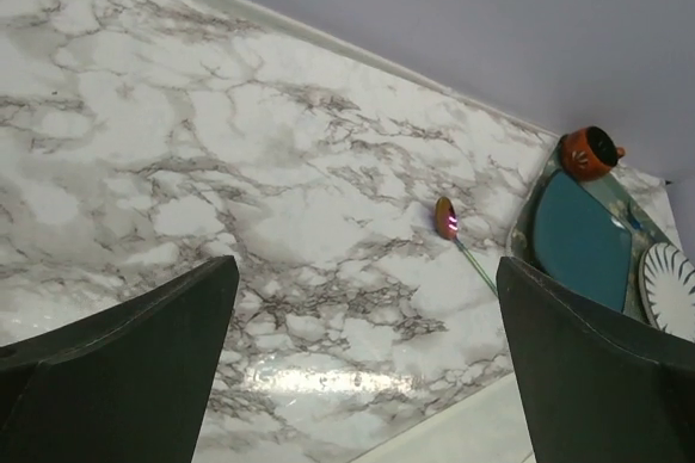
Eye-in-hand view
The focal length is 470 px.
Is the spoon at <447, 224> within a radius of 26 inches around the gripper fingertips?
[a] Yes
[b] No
a
